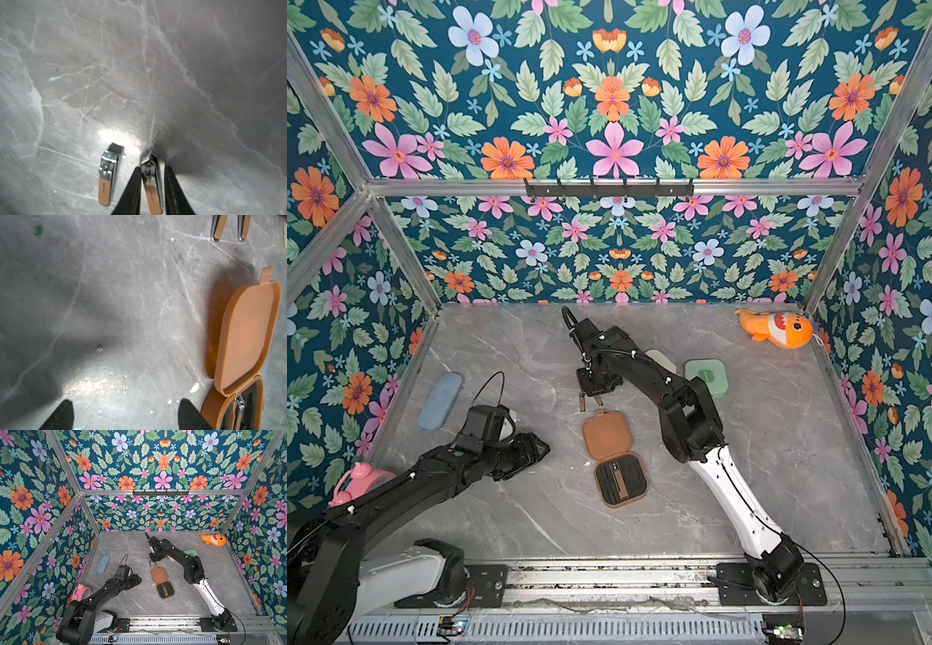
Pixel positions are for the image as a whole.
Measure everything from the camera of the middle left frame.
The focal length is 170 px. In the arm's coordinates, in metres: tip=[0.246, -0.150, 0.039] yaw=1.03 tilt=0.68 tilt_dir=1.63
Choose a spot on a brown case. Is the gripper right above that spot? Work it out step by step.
Brown case: pixel (244, 335)
Where the gripper would land: (106, 384)
Error right in the picture ≈ 0.150 m
Error up in the picture ≈ 0.014 m
Picture right, in the arm's axes = (cos(yaw), sin(yaw)) = (cos(1.03), sin(1.03)) = (0.515, 0.857)
Picture up, in the arm's axes = (-sin(yaw), cos(yaw)) = (-0.857, 0.515)
Move = error right * picture right + error up * picture up = 0.150 * (0.515, 0.857) + 0.014 * (-0.857, 0.515) = (0.065, 0.136) m
New position = tip + move = (0.246, -0.150) + (0.065, 0.136) = (0.311, -0.014) m
Distance to move = sqrt(0.065^2 + 0.136^2) = 0.151 m
Lined up (within 0.02 m)? 0.151 >= 0.02, so no
